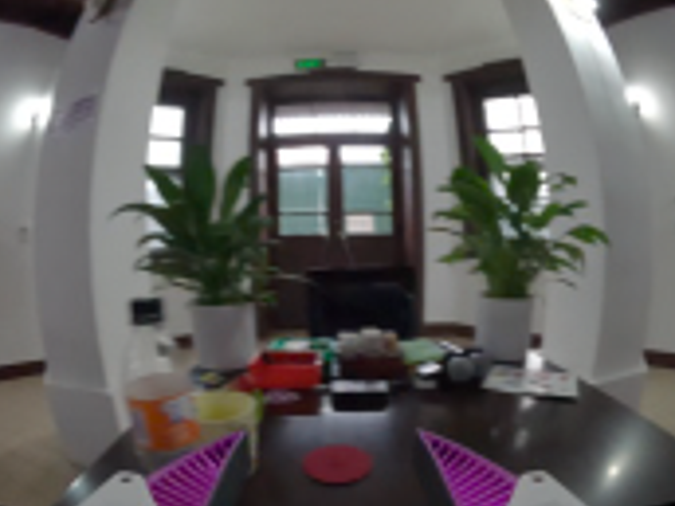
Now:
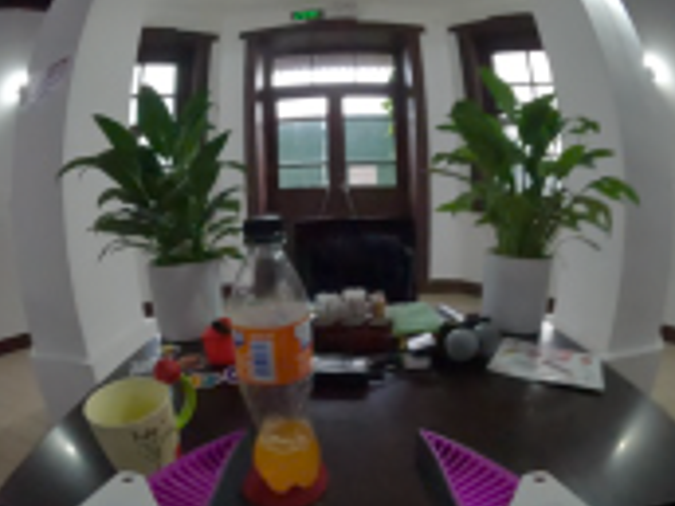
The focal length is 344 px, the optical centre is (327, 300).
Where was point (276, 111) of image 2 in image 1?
[278, 159]
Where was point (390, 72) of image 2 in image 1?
[387, 122]
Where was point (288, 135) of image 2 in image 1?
[289, 183]
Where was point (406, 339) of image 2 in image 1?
[415, 366]
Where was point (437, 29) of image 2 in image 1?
[433, 77]
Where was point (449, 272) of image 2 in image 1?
[443, 316]
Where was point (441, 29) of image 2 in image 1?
[436, 77]
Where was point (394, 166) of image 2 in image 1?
[390, 215]
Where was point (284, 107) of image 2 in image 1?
[285, 155]
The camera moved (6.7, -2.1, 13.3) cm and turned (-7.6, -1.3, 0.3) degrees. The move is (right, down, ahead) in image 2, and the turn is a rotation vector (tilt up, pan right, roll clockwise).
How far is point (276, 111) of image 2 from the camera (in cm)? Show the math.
Same point in image 1: (278, 159)
Lens distortion: too large to triangulate
Depth: about 344.4 cm
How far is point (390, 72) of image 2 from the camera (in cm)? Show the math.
Same point in image 1: (387, 122)
Lens distortion: too large to triangulate
Depth: about 319.1 cm
